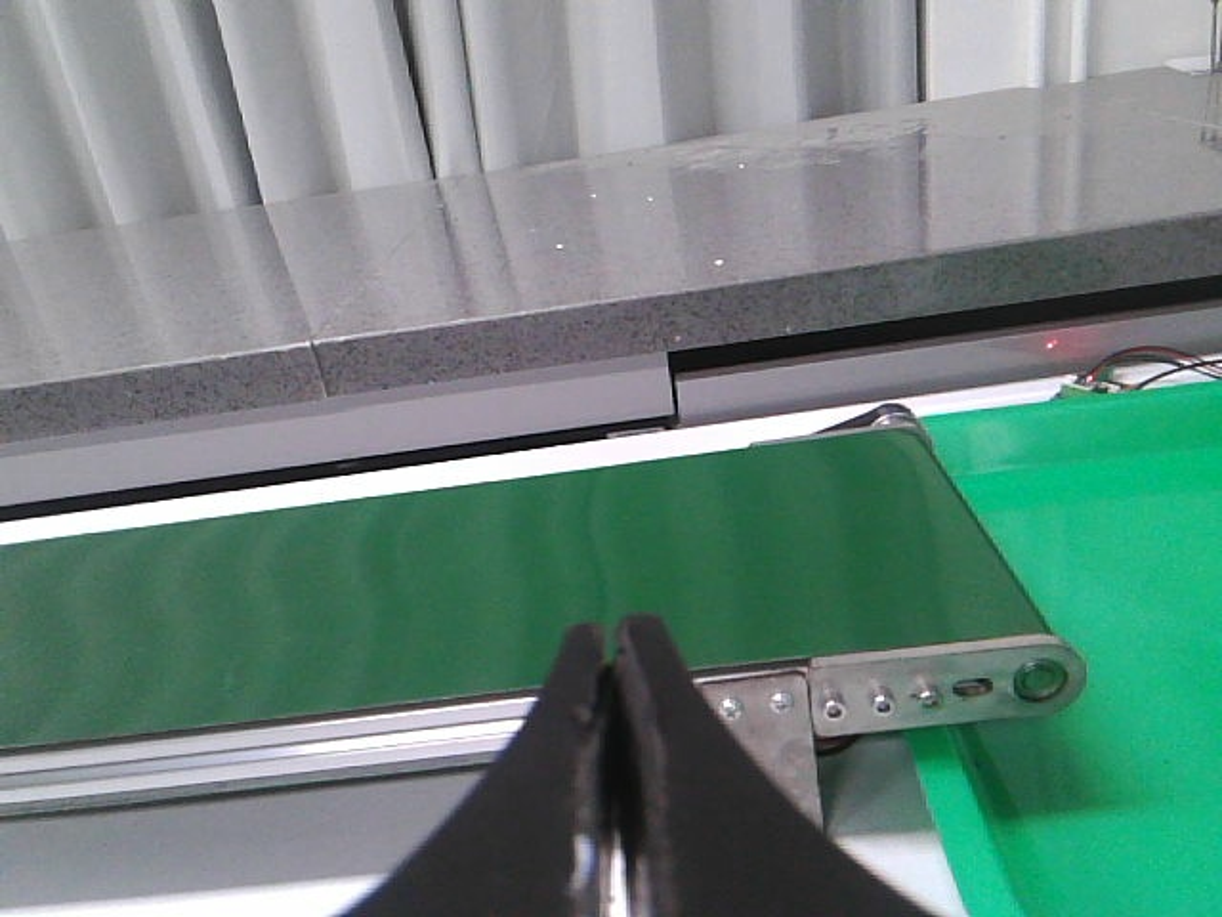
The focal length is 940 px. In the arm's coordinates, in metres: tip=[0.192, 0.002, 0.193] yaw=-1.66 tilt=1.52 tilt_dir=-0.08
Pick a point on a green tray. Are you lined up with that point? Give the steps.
Green tray: pixel (1083, 810)
Spot straight below the gripper: below the picture
Error right in the picture ≈ 0.129 m
Error up in the picture ≈ 0.142 m
Picture right, in the arm's axes = (cos(yaw), sin(yaw)) = (cos(-1.66), sin(-1.66)) = (-0.089, -0.996)
Picture up, in the arm's axes = (-sin(yaw), cos(yaw)) = (0.996, -0.089)
Move = error right · picture right + error up · picture up = 0.129 · (-0.089, -0.996) + 0.142 · (0.996, -0.089) = (0.130, -0.141) m
Goal = tip + move = (0.192, 0.002) + (0.130, -0.141) = (0.322, -0.139) m
Distance to move = √(0.130² + (-0.141)²) = 0.192 m
Lined up (within 0.02 m)? 0.192 ≥ 0.02, so no
